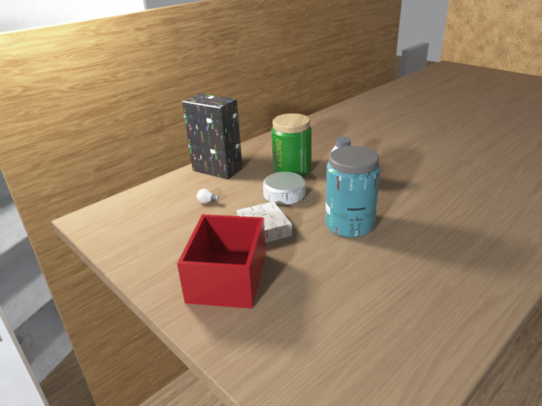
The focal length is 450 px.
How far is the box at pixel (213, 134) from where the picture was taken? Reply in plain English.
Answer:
The camera is 94.1 cm from the box at pixel (213, 134).
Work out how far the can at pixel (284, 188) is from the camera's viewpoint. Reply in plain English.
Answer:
87.1 cm or so.
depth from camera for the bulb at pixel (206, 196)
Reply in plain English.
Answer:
88.5 cm.
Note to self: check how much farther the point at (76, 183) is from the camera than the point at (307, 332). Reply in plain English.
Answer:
Roughly 50.8 cm farther from the camera.
